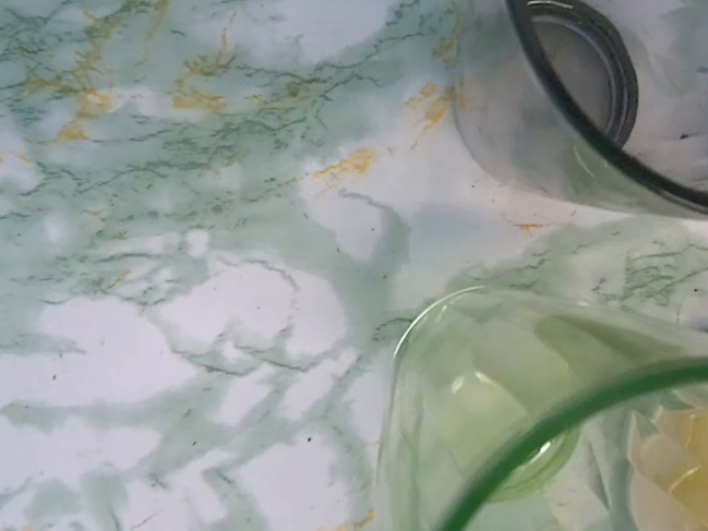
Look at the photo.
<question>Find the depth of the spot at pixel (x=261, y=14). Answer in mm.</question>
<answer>About 247 millimetres.</answer>
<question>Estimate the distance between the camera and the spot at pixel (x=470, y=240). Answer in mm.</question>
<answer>Depth: 251 millimetres.</answer>
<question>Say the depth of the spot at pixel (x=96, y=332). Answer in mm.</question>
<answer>That's 251 millimetres.</answer>
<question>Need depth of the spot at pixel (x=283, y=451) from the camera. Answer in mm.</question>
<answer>About 254 millimetres.</answer>
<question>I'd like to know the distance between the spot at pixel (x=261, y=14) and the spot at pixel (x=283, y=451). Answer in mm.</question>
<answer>It comes to 140 millimetres.</answer>
